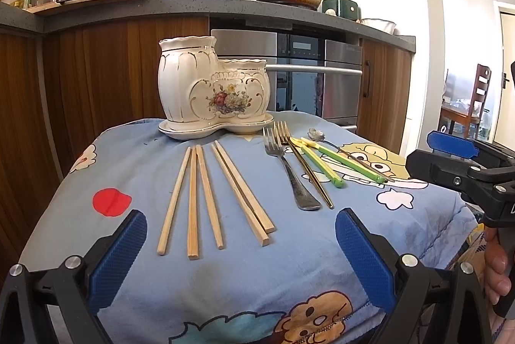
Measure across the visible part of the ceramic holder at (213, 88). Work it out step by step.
Actual size ≈ 16.9 cm
Edge pixels: (158, 89), (270, 85)
Size in pixels = sqrt((270 - 158)^2 + (89 - 85)^2) = 112 px
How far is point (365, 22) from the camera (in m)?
0.950
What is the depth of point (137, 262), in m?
0.129
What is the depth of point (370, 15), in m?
1.086
